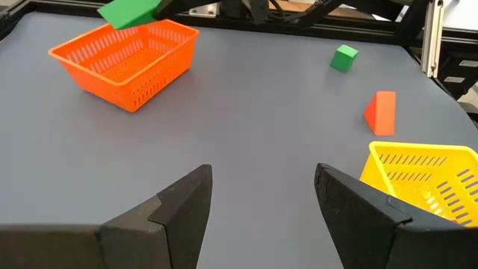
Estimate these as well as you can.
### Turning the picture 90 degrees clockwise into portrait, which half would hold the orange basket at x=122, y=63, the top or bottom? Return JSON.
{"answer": "top"}

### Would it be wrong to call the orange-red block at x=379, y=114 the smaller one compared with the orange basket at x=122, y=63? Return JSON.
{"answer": "no"}

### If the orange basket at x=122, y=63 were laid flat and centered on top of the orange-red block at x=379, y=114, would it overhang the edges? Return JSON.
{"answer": "yes"}

